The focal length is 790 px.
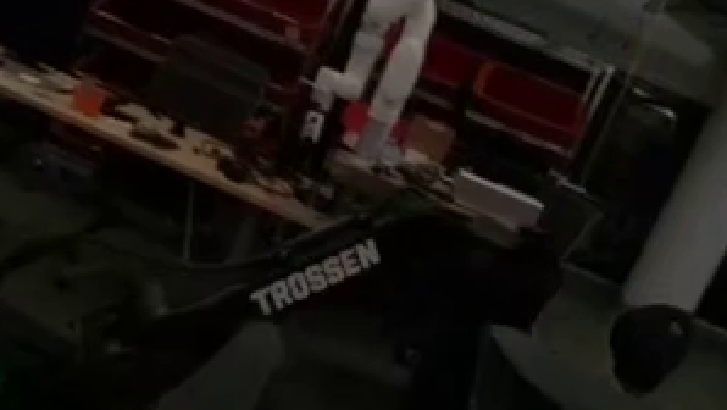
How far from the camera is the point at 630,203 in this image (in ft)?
16.873

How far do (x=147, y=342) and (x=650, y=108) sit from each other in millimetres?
4987

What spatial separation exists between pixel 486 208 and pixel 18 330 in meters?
2.243

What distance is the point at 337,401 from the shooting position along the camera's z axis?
9.789 ft

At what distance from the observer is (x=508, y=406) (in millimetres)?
92

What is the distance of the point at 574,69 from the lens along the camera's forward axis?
4.567 m

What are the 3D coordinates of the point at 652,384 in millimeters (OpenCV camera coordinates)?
(924, 577, 2567)

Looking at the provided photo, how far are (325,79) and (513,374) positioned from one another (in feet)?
8.464

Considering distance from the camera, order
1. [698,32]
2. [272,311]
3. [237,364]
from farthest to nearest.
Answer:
[698,32], [272,311], [237,364]

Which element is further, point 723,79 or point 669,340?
point 723,79

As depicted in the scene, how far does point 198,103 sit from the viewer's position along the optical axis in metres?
3.303

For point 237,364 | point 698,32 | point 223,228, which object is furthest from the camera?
point 698,32

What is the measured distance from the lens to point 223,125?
10.651 ft

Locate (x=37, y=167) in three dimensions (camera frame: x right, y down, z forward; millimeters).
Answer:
(-1755, -203, 4154)

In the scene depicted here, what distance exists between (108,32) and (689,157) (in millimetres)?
3588

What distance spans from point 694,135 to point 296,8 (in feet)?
8.871

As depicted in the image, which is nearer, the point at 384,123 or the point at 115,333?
the point at 115,333

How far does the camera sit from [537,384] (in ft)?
0.280

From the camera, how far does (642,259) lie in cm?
524.4

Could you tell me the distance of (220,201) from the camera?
303.1 cm

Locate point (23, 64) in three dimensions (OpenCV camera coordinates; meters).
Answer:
(-1.406, -0.579, 3.190)

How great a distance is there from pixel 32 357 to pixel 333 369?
2.646 meters

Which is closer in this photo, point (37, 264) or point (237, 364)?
point (237, 364)
